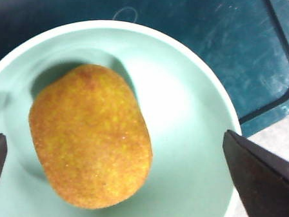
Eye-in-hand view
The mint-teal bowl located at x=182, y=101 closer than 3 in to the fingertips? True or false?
true

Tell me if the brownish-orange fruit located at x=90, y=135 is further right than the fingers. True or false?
false

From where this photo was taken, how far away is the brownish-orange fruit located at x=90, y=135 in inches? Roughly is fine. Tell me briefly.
About 5 in.

